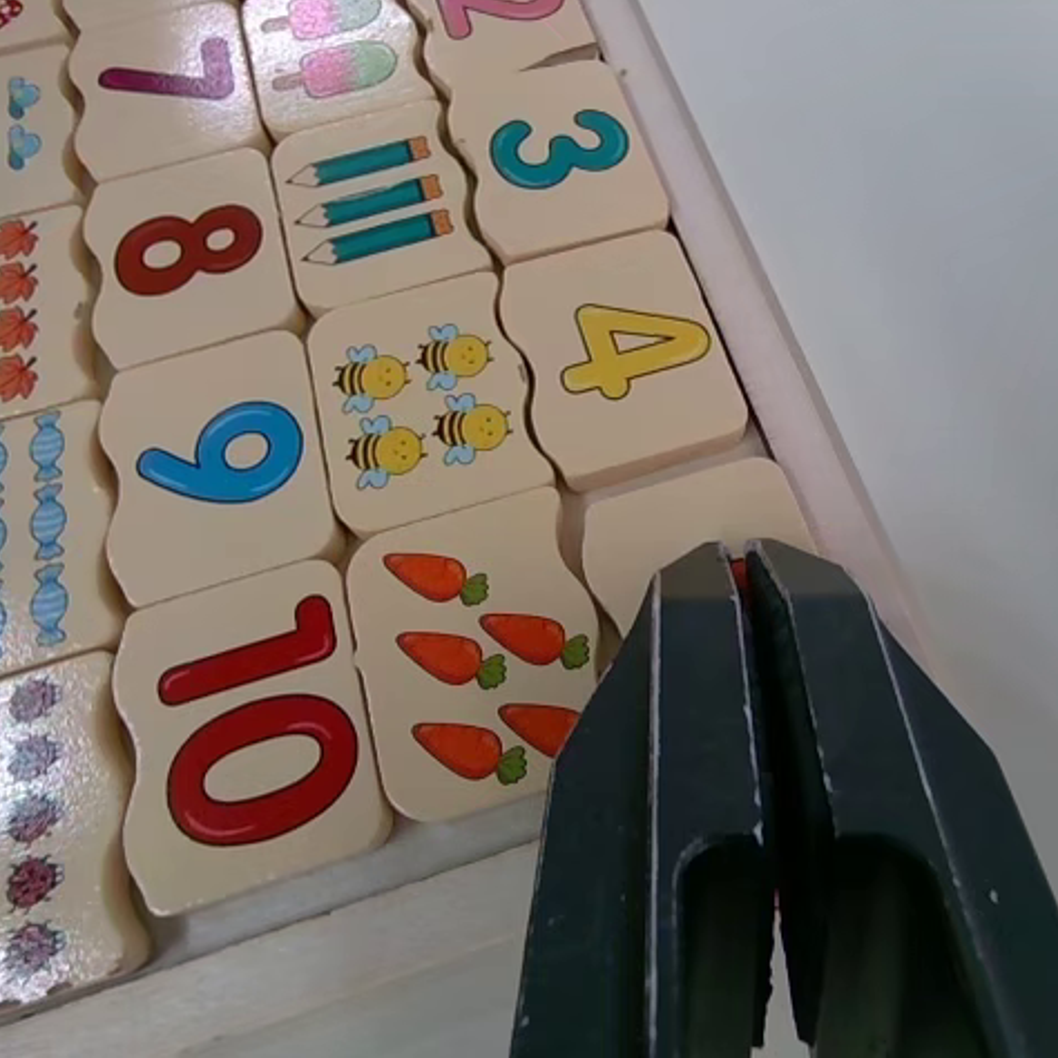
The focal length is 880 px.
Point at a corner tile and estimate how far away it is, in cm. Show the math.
Position in the image: (668, 523)
Edges: (586, 576), (788, 488)
Size in pixels = √((788 − 586)² + (576 − 488)²) = 220 px
True size ≈ 2.8 cm
Depth = focal length × true size / size in pixels = 880 × 2.8 / 220 = 11.2 cm
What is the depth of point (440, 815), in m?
0.097
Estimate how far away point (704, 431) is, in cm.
11.6
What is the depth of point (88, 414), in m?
0.118
